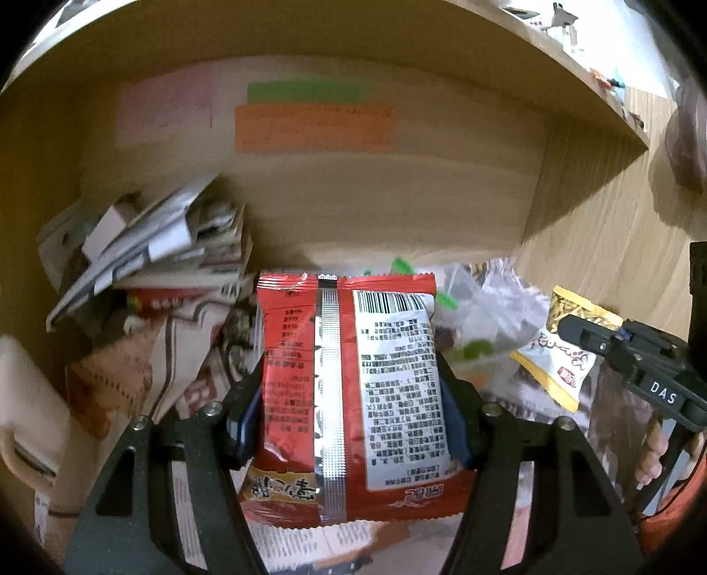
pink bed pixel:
not visible
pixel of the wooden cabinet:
397,185
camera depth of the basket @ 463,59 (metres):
not in the image
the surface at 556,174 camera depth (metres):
0.36
